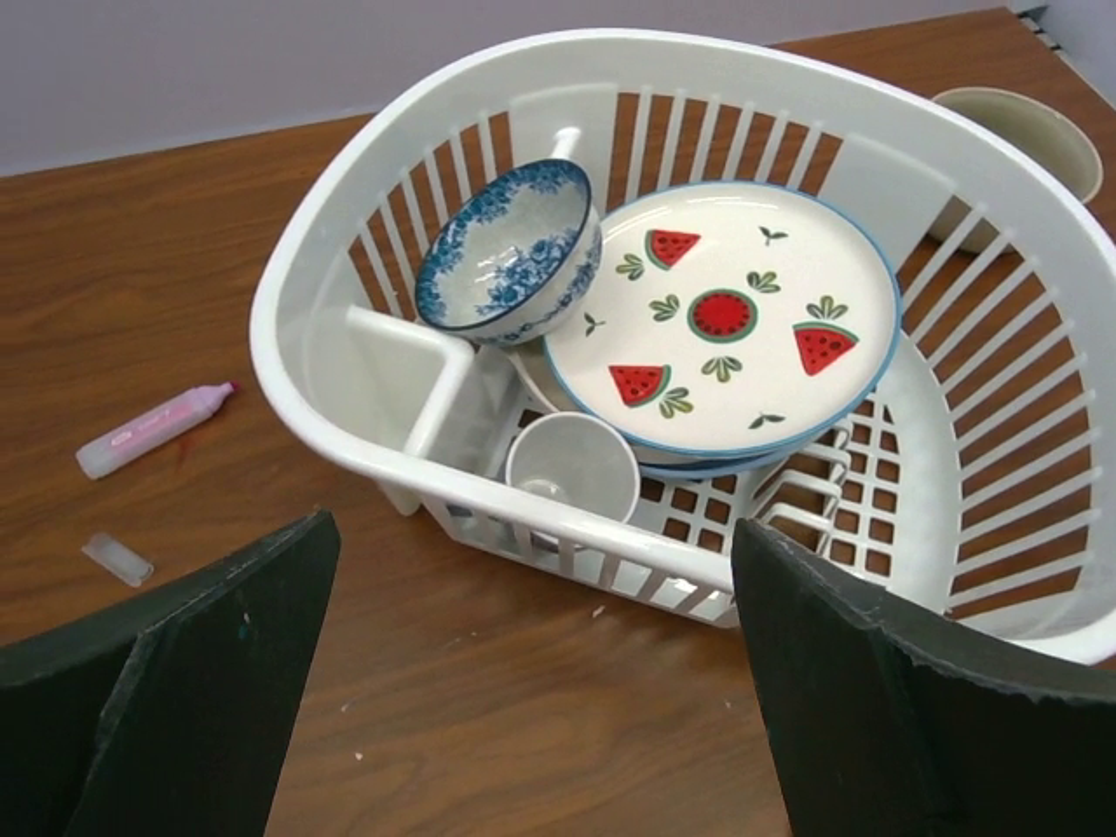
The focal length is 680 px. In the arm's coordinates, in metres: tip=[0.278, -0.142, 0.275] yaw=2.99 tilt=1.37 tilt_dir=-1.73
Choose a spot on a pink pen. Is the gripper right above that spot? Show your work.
Pink pen: pixel (149, 431)
Where the gripper would land: (536, 708)
Gap right in the image ≈ -0.249 m
Gap up in the image ≈ 0.158 m
Image right, in the arm's axes = (cos(yaw), sin(yaw)) = (cos(2.99), sin(2.99)) = (-0.989, 0.151)
Image up, in the arm's axes = (-sin(yaw), cos(yaw)) = (-0.151, -0.989)
Move = gap right * image right + gap up * image up = -0.249 * (-0.989, 0.151) + 0.158 * (-0.151, -0.989) = (0.222, -0.194) m
Target = tip + move = (0.278, -0.142) + (0.222, -0.194) = (0.500, -0.336) m
Distance to move = sqrt(0.222^2 + (-0.194)^2) = 0.295 m
Lined up (within 0.02 m)? 0.295 >= 0.02, so no
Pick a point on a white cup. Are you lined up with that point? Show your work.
White cup: pixel (567, 457)
Where the gripper would land: (536, 708)
Gap right in the image ≈ 0.014 m
Gap up in the image ≈ 0.108 m
Image right, in the arm's axes = (cos(yaw), sin(yaw)) = (cos(2.99), sin(2.99)) = (-0.989, 0.151)
Image up, in the arm's axes = (-sin(yaw), cos(yaw)) = (-0.151, -0.989)
Move = gap right * image right + gap up * image up = 0.014 * (-0.989, 0.151) + 0.108 * (-0.151, -0.989) = (-0.030, -0.105) m
Target = tip + move = (0.278, -0.142) + (-0.030, -0.105) = (0.248, -0.247) m
Distance to move = sqrt((-0.030)^2 + (-0.105)^2) = 0.109 m
Lined up (within 0.02 m)? 0.109 >= 0.02, so no
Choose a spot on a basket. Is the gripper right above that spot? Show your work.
Basket: pixel (959, 492)
Where the gripper would land: (536, 708)
Gap right in the image ≈ 0.257 m
Gap up in the image ≈ 0.118 m
Image right, in the arm's axes = (cos(yaw), sin(yaw)) = (cos(2.99), sin(2.99)) = (-0.989, 0.151)
Image up, in the arm's axes = (-sin(yaw), cos(yaw)) = (-0.151, -0.989)
Move = gap right * image right + gap up * image up = 0.257 * (-0.989, 0.151) + 0.118 * (-0.151, -0.989) = (-0.272, -0.078) m
Target = tip + move = (0.278, -0.142) + (-0.272, -0.078) = (0.006, -0.220) m
Distance to move = sqrt((-0.272)^2 + (-0.078)^2) = 0.283 m
Lined up (within 0.02 m)? 0.283 >= 0.02, so no
